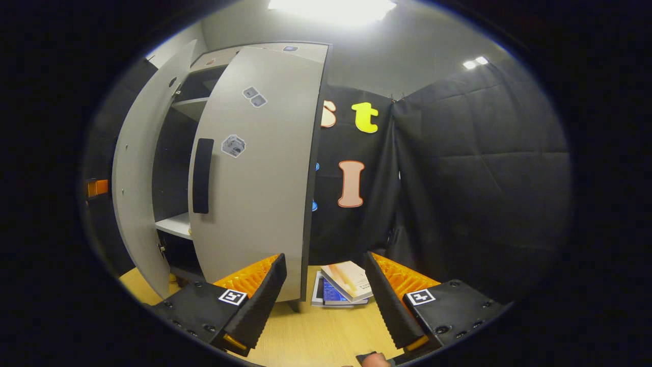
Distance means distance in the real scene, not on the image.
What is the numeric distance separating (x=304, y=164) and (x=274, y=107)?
0.541 ft

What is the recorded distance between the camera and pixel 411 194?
87.1 cm

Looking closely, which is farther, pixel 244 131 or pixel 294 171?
pixel 294 171

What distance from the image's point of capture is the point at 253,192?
0.307 meters

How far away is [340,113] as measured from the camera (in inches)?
37.05

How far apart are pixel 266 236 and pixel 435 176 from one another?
2.549ft

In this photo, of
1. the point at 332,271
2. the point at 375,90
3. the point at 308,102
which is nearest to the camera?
the point at 308,102

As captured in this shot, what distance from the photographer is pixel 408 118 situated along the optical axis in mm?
844

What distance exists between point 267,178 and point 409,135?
88.8 centimetres

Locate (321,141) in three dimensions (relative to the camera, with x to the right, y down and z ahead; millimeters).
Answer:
(-26, -300, 911)

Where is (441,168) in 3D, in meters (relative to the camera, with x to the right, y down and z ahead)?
(0.548, -0.098, 0.632)

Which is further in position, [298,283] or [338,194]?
[338,194]

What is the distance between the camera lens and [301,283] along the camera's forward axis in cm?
38.5

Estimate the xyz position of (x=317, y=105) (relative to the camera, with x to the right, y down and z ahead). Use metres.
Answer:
(-0.021, -0.229, 0.359)

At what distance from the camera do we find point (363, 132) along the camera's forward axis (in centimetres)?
97.9

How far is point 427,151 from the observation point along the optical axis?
71.7 cm

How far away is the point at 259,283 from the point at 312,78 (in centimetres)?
47.4

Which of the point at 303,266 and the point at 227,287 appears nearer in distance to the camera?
the point at 227,287

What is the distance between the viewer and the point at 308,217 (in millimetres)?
382

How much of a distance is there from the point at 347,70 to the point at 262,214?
4.044ft

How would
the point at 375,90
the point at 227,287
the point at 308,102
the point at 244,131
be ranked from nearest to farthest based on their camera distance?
the point at 227,287, the point at 244,131, the point at 308,102, the point at 375,90

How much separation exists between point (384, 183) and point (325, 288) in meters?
0.778

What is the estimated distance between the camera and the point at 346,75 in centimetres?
93.2
